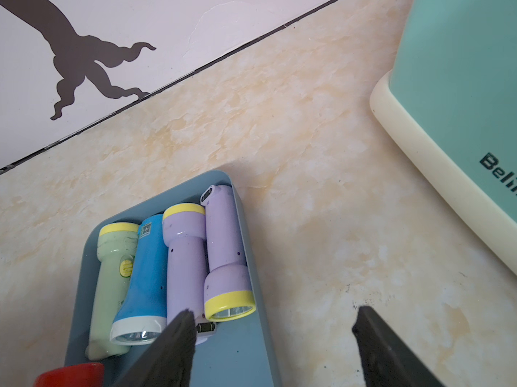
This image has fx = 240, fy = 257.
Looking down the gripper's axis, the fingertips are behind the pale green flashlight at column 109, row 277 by 12.3cm.
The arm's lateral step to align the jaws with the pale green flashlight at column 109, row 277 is 17.5cm left.
